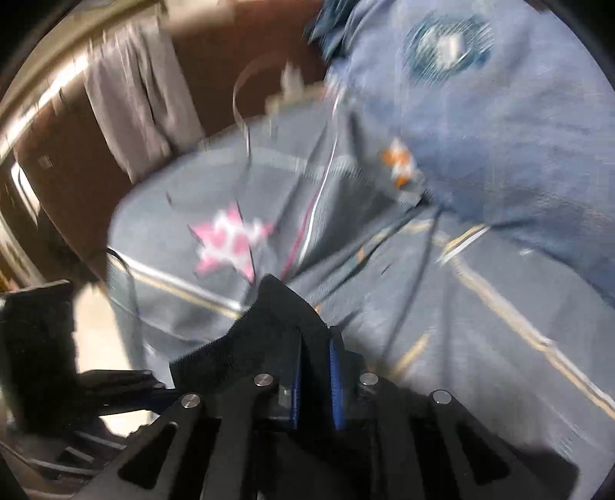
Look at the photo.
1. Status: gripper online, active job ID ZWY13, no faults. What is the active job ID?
ZWY13
2. What is the distance between the camera and the point at 158,445?
~0.05 m.
3. Relative to the grey-blue bedspread seen at 461,292, how far back does the point at 304,177 sit?
~0.10 m.
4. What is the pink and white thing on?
The pink and white thing is on the grey-blue striped fabric.
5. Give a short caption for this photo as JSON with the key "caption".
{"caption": "A black gripper above a grey-blue bedspread with stripes"}
6. In this image, which is closer: the point at 311,95 or the point at 228,271?
The point at 228,271.
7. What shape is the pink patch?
A star
8. the depth at the pink star seen at 231,239?
~0.25 m.
